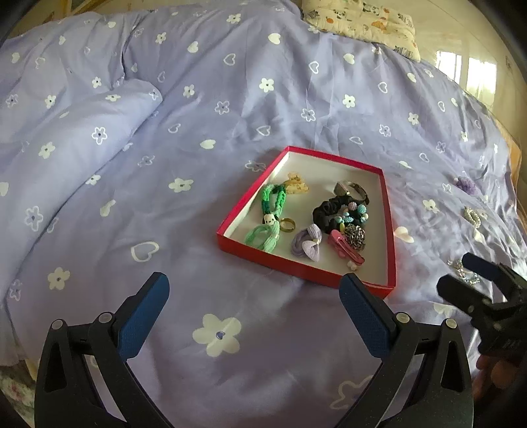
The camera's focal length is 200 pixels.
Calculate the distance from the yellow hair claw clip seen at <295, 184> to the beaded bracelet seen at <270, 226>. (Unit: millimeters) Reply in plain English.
Best guess: 103 millimetres.

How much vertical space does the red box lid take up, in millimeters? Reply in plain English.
It's 26 millimetres tall.

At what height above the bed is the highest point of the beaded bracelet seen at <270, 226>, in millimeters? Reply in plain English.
It reaches 16 millimetres.

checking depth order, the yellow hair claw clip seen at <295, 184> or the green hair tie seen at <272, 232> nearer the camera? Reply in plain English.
The green hair tie is nearer.

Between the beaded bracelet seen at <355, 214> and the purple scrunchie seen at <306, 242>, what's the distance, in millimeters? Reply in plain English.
About 94 millimetres.

